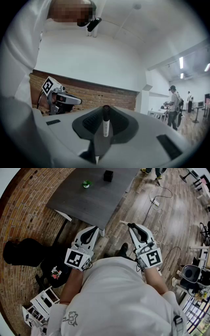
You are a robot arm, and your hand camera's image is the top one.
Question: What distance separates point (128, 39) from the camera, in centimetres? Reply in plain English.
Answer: Seen from the camera, point (128, 39) lies at a depth of 136.6cm.

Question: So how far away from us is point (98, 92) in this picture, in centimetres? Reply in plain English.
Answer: Seen from the camera, point (98, 92) lies at a depth of 107.3cm.

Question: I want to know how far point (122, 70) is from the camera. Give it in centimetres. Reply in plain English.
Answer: Relative to the camera, point (122, 70) sits at a depth of 120.0cm.

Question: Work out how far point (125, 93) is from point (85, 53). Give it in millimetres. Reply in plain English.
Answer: The distance from point (125, 93) to point (85, 53) is 1429mm.

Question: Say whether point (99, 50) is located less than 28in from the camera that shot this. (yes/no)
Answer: No.

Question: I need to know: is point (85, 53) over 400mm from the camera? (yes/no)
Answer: Yes.

